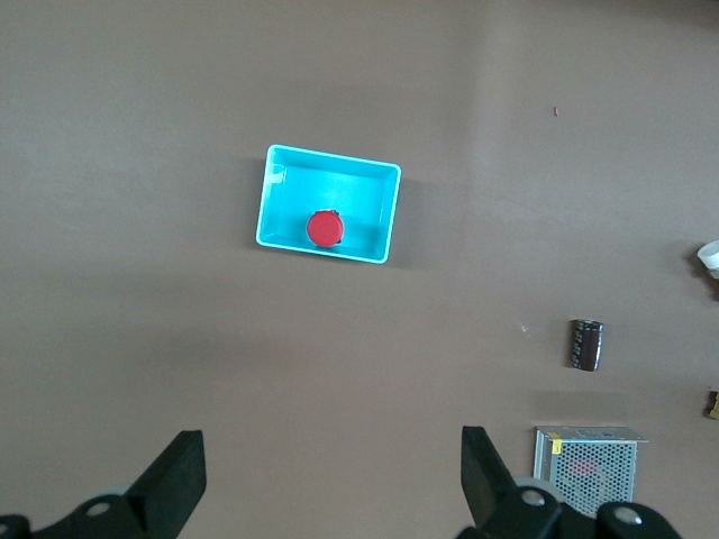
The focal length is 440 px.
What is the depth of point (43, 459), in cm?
55.1
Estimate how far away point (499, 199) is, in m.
0.541
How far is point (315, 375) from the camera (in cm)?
55.4
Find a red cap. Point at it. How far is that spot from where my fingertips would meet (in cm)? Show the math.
Where the fingertips would meet: pixel (335, 438), depth ≈ 16.4 cm
Red cap: pixel (326, 228), depth ≈ 45.7 cm
Ahead = object depth − fingertip depth = 45.7 − 16.4 = 29.3 cm
Right of the fingertips ≈ -2.8 cm
Down from the fingertips ≈ -11.0 cm
Total distance = √(ahead² + right² + down²) = √(29.3² + (-2.8)² + (-11.0)²) = 31.4 cm
